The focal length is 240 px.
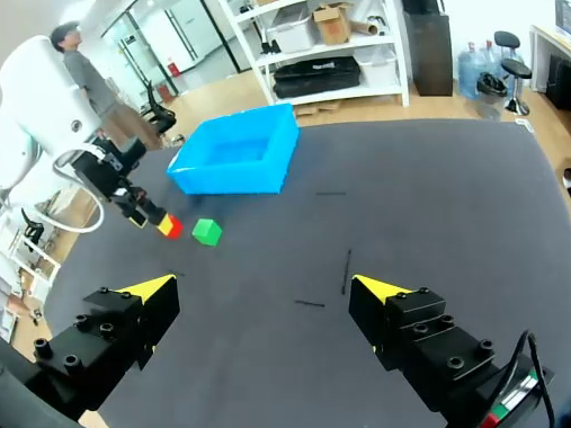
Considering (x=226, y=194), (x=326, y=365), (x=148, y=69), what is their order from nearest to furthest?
(x=326, y=365) < (x=226, y=194) < (x=148, y=69)

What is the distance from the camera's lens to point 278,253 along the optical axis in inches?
12.54

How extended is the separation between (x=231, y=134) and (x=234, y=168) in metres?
0.185

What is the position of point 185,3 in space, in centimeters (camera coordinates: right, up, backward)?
(-148.5, 317.9, -231.2)

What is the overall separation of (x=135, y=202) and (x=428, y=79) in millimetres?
1971

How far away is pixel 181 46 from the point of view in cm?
292.4

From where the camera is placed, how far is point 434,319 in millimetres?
68

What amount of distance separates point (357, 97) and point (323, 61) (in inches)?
16.32

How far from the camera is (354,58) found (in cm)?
156.0

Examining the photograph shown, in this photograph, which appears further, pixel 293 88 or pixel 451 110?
pixel 293 88

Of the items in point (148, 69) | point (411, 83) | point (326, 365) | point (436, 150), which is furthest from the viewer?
point (148, 69)

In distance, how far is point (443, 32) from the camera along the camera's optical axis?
3.290 ft

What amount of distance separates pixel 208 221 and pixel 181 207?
0.445 feet

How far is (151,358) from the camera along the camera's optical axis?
0.873ft

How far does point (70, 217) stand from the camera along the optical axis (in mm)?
2087

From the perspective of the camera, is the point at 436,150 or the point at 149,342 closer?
the point at 149,342

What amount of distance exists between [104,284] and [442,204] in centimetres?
63.7

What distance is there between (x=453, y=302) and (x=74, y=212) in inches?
134.97

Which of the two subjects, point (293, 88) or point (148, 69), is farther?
point (148, 69)

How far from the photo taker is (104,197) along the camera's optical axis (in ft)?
0.904

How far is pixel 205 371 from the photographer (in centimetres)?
24.1

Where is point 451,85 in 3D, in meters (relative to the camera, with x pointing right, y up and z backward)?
(1.312, 0.961, -1.316)

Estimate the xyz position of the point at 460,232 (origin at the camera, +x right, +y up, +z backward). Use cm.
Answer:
(21.9, -2.7, -24.0)
